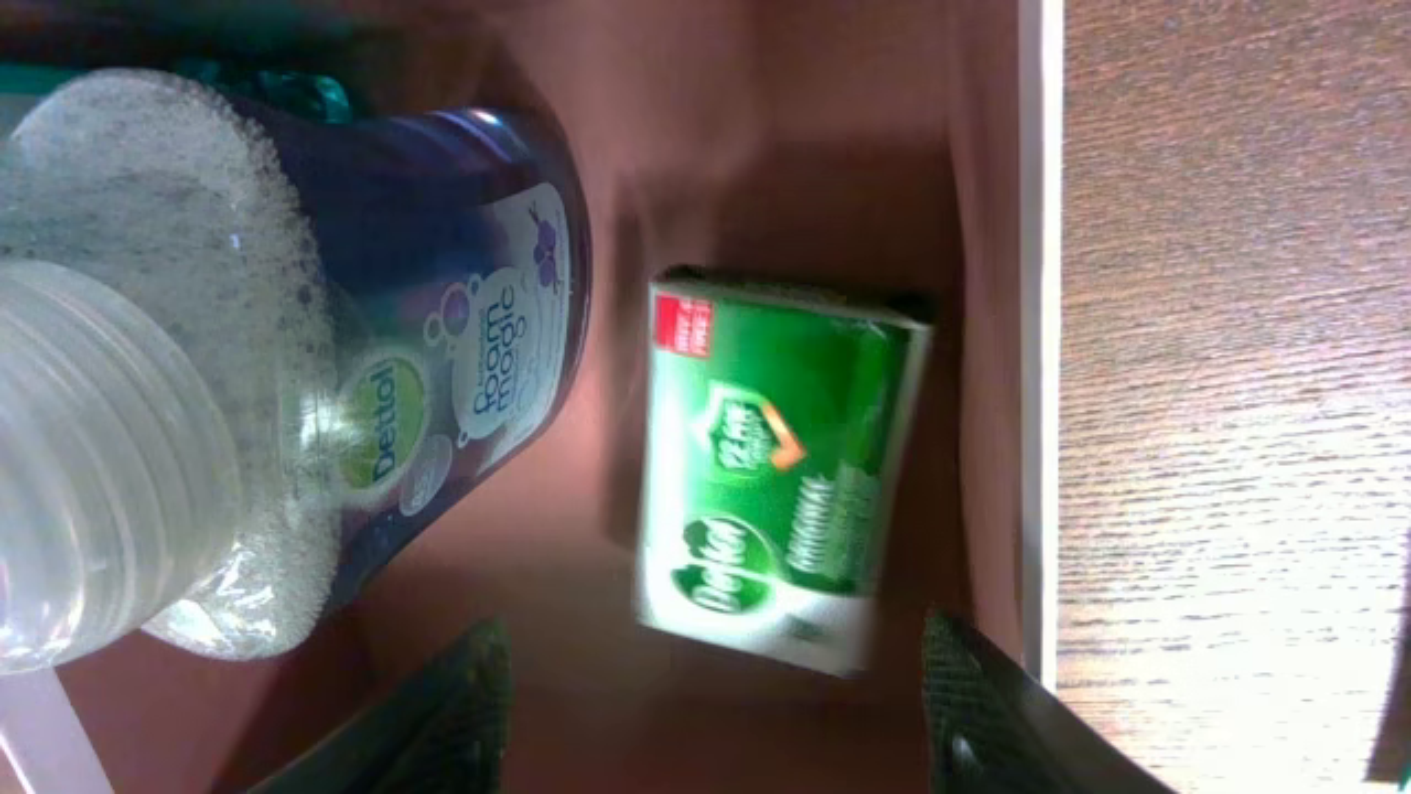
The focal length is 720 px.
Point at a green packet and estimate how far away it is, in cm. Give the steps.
Pixel: (785, 362)
Endpoints: (649, 447), (891, 495)
Size in the image = √((891 − 649)² + (495 − 447)²) = 247 px
Real size ≈ 5.1 cm
Depth = focal length × real size / size in the image = 720 × 5.1 / 247 = 14.9 cm
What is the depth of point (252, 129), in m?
0.086
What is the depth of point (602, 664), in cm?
21.7
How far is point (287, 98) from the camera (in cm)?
16.1
